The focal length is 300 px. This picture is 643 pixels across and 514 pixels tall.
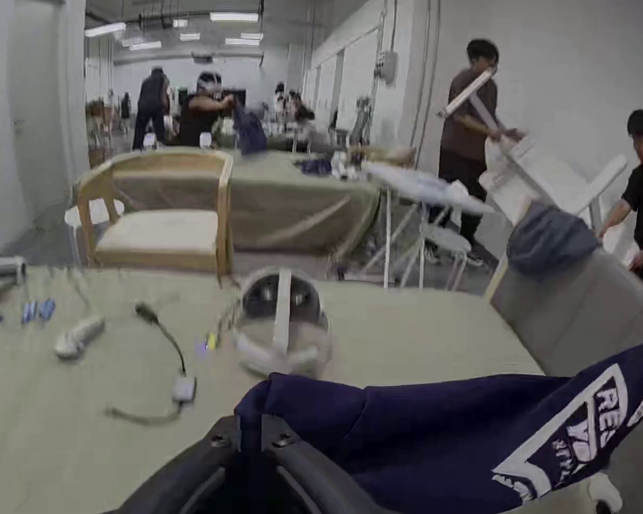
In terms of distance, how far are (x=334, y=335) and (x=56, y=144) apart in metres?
3.330

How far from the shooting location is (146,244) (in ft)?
3.059

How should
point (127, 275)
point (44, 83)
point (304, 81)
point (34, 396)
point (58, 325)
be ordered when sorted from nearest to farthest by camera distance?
1. point (34, 396)
2. point (58, 325)
3. point (127, 275)
4. point (44, 83)
5. point (304, 81)

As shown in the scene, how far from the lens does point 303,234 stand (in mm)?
1928

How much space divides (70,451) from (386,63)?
4.212m

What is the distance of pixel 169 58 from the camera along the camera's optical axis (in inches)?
195.33

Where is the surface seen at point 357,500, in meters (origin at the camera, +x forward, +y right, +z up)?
(0.059, 0.013, -0.060)

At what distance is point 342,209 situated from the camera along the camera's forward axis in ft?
6.274

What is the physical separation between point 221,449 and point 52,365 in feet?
1.980

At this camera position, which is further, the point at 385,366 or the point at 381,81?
the point at 381,81

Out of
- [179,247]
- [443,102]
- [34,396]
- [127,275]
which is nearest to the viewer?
[34,396]

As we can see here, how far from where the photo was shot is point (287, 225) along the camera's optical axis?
1.876 m

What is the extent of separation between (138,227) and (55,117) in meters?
2.505

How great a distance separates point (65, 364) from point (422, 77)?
152.40 inches

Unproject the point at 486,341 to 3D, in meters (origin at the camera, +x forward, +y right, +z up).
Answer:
(0.775, 0.487, -0.219)

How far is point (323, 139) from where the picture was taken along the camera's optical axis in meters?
3.892

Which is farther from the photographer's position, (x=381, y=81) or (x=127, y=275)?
(x=381, y=81)

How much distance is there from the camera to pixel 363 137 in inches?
148.87

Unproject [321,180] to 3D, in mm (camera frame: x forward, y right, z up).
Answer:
(1933, 14, 499)

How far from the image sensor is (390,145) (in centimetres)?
354.9

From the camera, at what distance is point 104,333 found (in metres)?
0.508

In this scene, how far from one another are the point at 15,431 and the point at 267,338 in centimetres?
50.3
